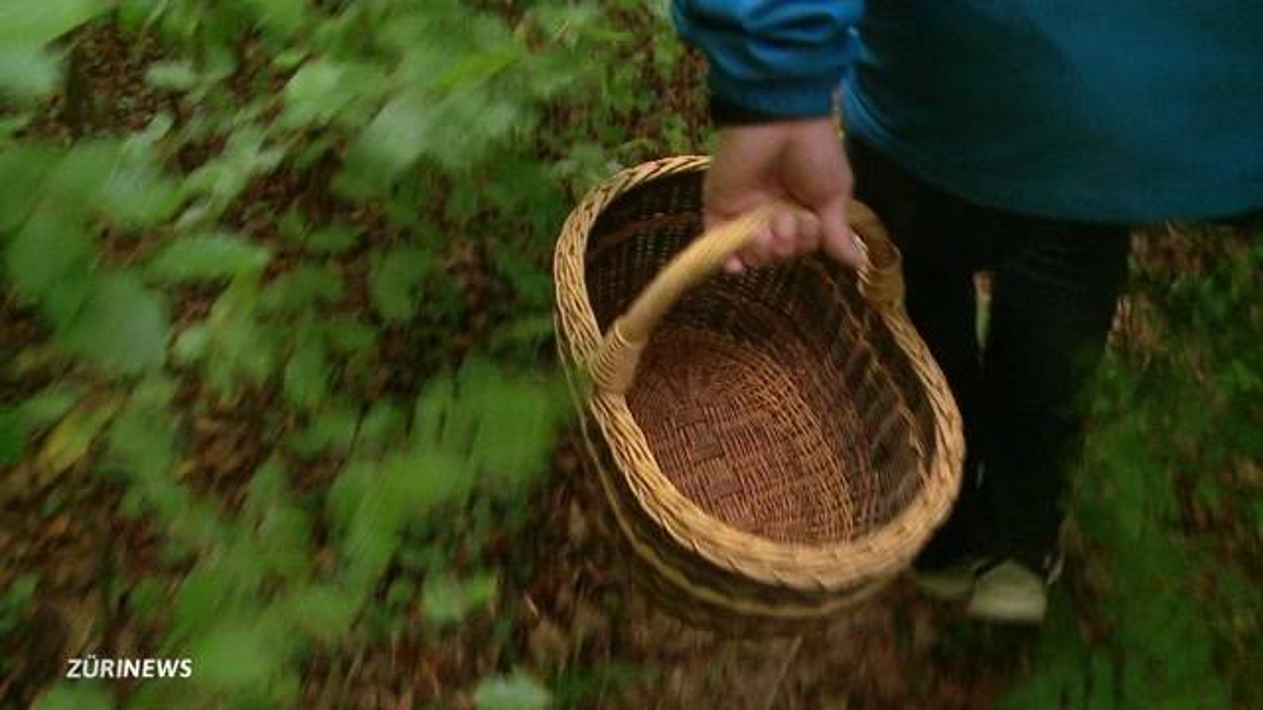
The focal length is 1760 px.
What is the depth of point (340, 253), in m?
2.31
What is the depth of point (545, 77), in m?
2.22
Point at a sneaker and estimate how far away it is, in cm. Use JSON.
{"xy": [1011, 594], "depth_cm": 240.3}
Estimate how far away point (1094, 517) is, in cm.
245.0
